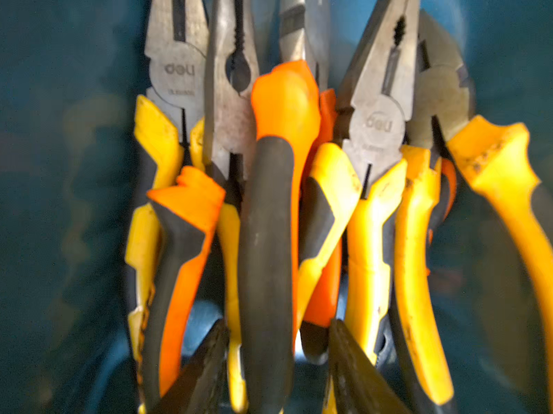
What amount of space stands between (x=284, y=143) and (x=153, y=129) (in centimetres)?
4.6

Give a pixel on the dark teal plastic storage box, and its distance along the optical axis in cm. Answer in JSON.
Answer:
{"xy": [30, 215], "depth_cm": 5.2}

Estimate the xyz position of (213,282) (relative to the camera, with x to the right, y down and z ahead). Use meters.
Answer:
(-0.028, 0.031, 0.105)

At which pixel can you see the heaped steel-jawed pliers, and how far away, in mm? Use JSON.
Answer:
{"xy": [375, 122], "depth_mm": 75}

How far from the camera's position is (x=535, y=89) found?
0.09m

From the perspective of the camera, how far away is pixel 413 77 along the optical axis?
0.07 metres

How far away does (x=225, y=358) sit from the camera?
0.09 meters

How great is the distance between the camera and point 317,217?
0.256 ft

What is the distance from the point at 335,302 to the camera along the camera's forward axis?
0.09 meters

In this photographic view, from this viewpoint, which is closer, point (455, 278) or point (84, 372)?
point (84, 372)

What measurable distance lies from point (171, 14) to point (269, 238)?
0.254 ft

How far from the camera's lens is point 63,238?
64 mm

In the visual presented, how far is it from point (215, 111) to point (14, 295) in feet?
0.21

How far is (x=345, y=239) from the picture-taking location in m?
0.09

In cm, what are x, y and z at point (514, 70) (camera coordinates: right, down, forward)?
(9.6, -5.2, 9.2)

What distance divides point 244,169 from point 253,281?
35 millimetres

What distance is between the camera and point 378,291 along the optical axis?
0.09m

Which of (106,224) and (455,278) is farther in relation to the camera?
(455,278)
